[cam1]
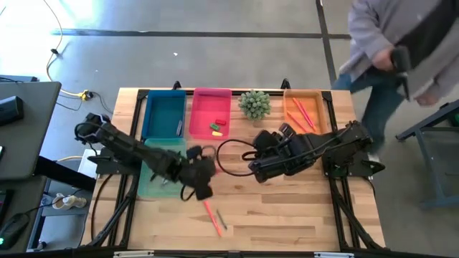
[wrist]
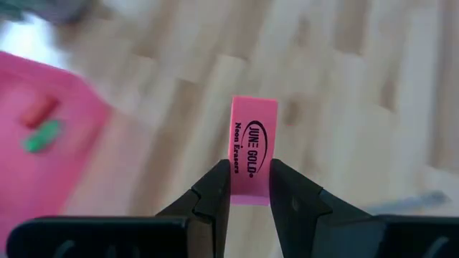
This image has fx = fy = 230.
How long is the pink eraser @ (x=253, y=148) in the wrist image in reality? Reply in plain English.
It's about 4.7 centimetres long.

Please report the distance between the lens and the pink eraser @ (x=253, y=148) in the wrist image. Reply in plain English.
Approximately 10.3 centimetres.

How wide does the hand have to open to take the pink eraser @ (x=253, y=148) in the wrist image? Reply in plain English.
About 2.0 centimetres across.

